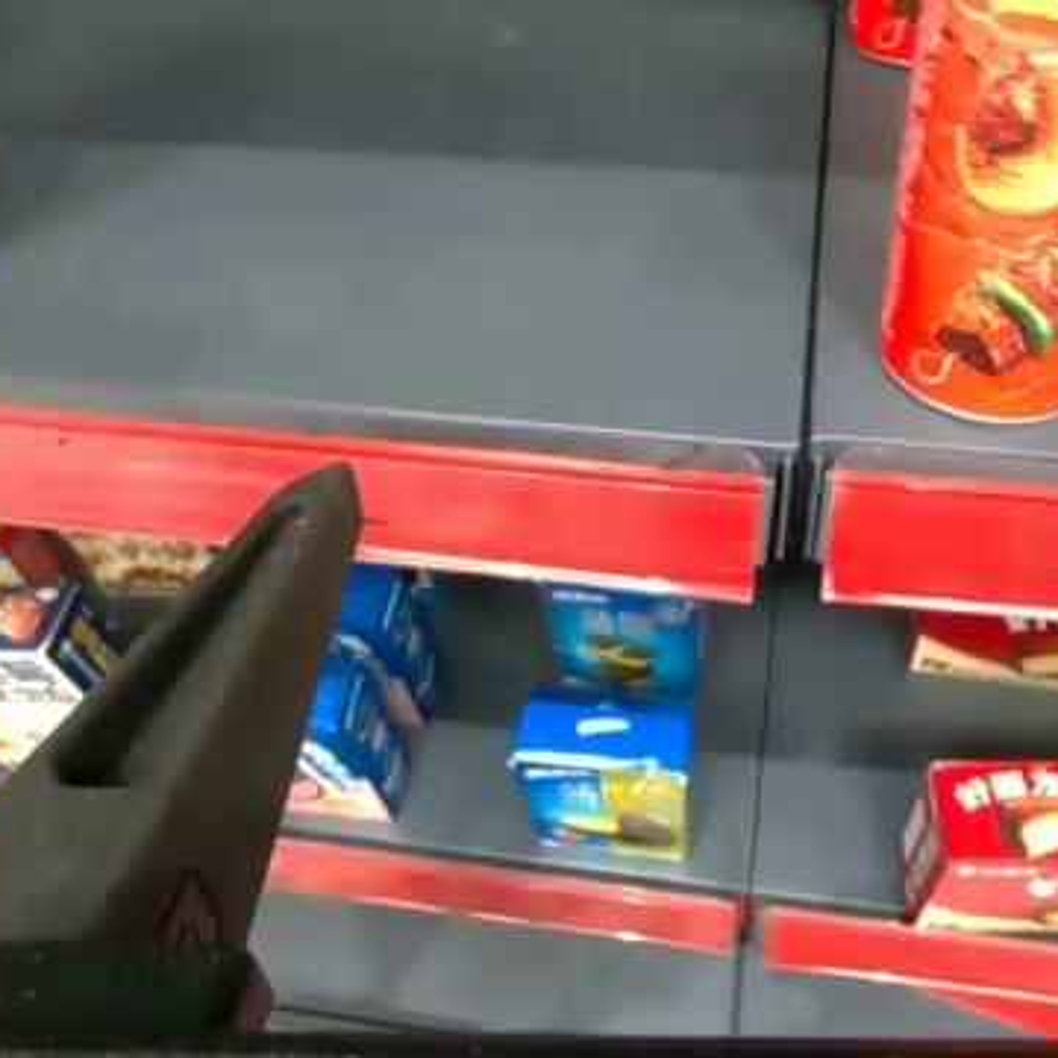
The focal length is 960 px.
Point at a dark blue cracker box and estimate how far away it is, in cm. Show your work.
Pixel: (601, 747)
Edges: (509, 766), (688, 780)
Size in the image = sqrt((688 - 509)**2 + (780 - 766)**2) = 180 px
Physical size ~ 9.3 cm
Depth = focal length * physical size / size in the image = 960 * 9.3 / 180 = 49.6 cm
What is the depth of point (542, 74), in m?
0.397
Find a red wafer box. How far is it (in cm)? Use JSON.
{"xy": [1053, 841], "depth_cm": 46.0}
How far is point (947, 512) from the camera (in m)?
0.261
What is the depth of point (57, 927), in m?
0.064
